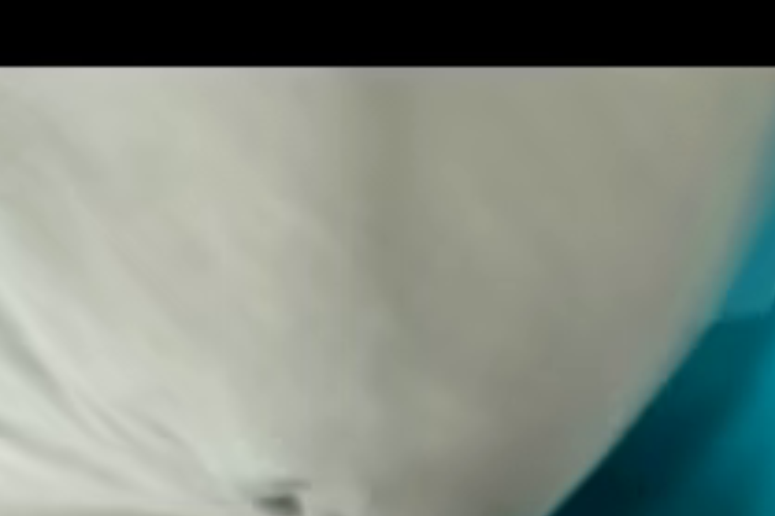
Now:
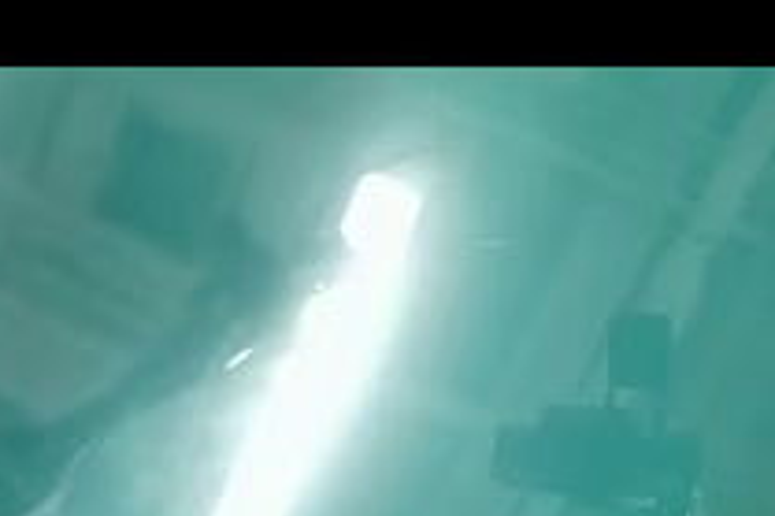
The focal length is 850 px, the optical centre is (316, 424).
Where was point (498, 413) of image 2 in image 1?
out of view
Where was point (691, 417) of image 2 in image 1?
out of view
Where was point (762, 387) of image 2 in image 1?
out of view
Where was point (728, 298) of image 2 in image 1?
out of view
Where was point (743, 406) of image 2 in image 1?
out of view
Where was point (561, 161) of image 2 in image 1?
out of view
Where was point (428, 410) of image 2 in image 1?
out of view
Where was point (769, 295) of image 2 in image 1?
out of view
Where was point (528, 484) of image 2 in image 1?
out of view
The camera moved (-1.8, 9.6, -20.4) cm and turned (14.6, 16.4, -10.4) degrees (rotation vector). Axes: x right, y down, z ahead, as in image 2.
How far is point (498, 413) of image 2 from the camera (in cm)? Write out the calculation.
Match in image 1: out of view, so can't triangulate
Estimated depth ≈ 32.8 cm
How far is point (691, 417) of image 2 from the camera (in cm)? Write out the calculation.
Match in image 1: out of view, so can't triangulate
Estimated depth ≈ 30.7 cm
